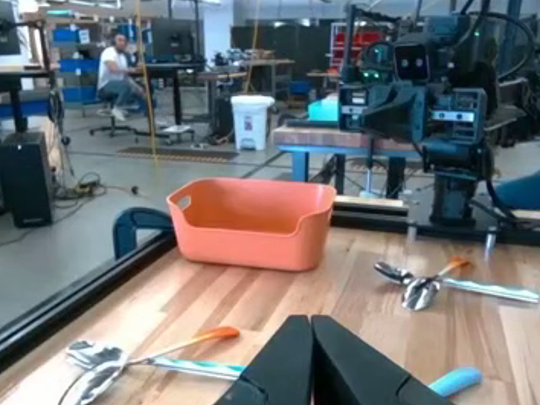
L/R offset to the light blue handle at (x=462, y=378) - Right: 14.3 centimeters.
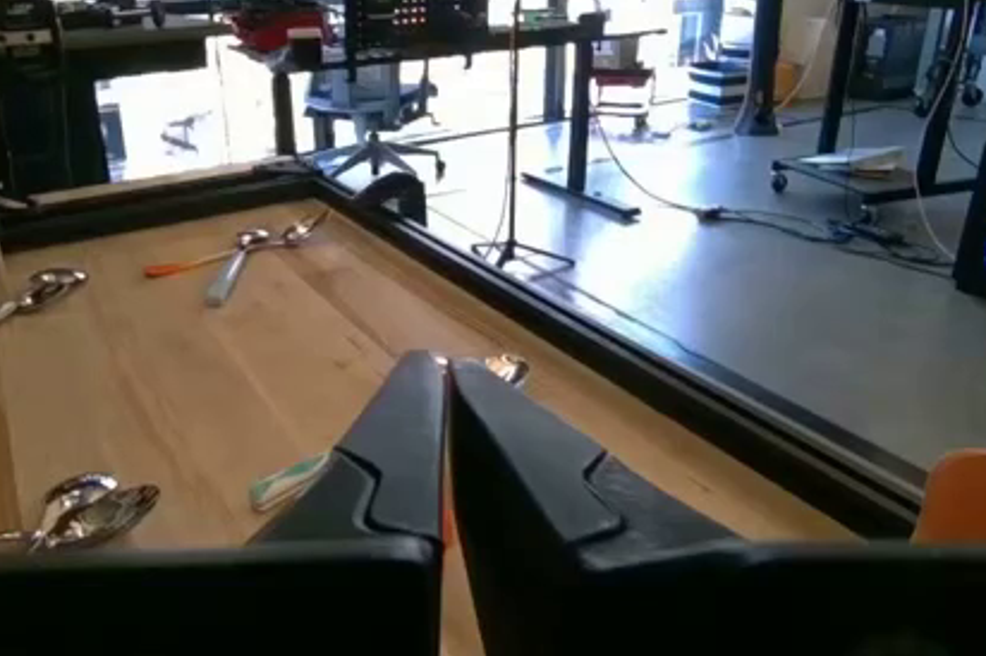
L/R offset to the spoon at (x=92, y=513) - Left: 14.7 centimeters.
